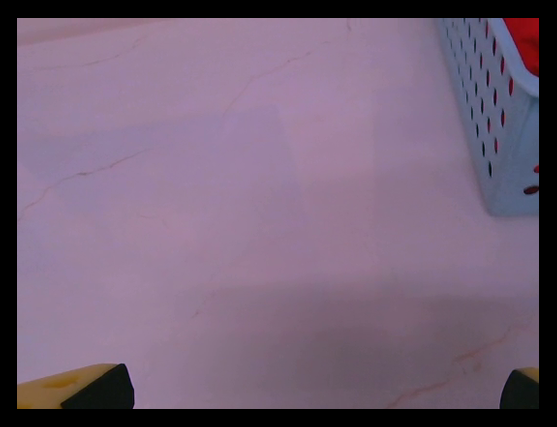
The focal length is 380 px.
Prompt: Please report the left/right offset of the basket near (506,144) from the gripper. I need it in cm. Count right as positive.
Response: 8.2

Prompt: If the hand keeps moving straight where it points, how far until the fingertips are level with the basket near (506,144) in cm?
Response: 9.8

